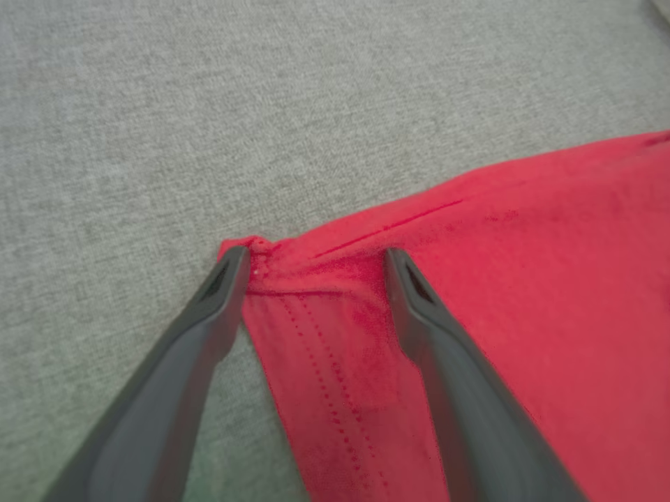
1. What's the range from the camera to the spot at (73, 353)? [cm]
8.3cm
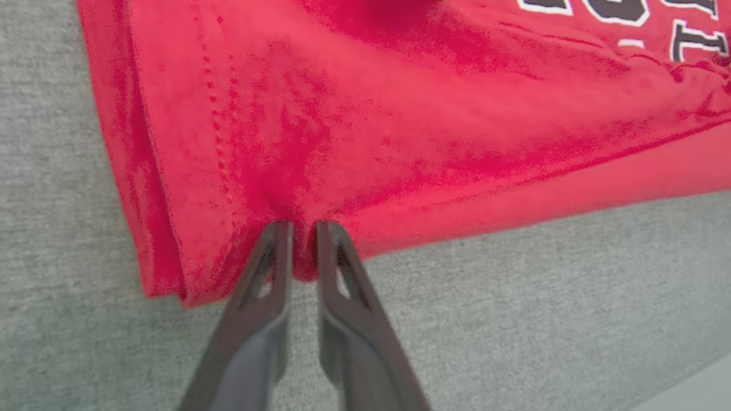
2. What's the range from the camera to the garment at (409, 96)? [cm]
14.5cm
